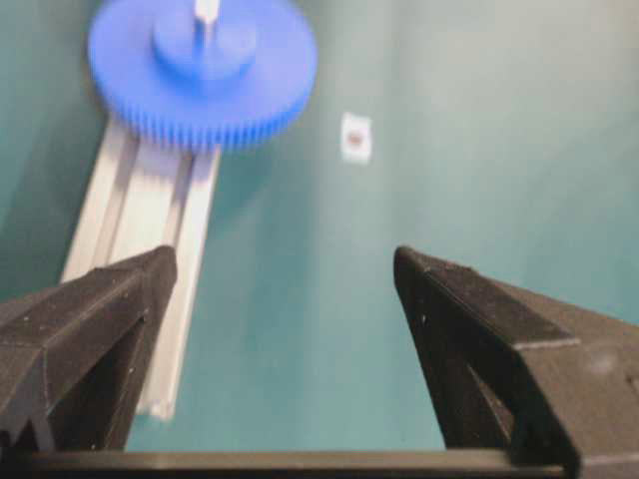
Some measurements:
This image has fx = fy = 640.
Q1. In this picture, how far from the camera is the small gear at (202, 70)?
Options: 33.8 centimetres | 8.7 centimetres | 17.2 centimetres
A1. 33.8 centimetres

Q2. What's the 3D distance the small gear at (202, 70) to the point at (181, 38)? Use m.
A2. 0.024 metres

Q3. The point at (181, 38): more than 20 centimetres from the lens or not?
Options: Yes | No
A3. Yes

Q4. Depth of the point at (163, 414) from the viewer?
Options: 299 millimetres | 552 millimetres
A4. 299 millimetres

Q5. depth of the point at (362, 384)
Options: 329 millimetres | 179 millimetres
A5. 329 millimetres

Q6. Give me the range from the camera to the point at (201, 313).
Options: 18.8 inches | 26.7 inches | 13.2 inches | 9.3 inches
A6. 13.2 inches

